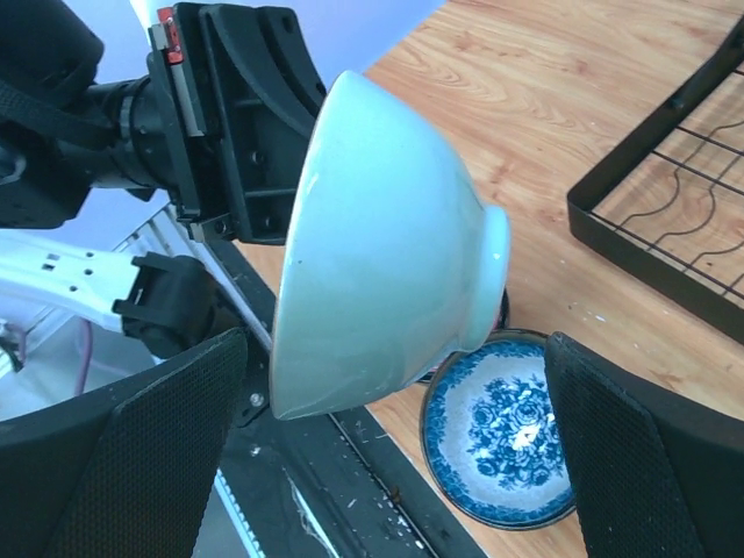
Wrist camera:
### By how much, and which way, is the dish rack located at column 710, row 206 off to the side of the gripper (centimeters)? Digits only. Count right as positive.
28.5

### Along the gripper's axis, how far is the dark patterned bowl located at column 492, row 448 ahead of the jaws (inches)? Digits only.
2.4

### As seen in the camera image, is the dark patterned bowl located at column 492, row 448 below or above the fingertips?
Below.

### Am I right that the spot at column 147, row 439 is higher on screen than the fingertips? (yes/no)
No.

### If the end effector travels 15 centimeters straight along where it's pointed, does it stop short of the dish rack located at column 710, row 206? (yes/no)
Yes.

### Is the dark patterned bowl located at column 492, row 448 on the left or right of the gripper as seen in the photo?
right

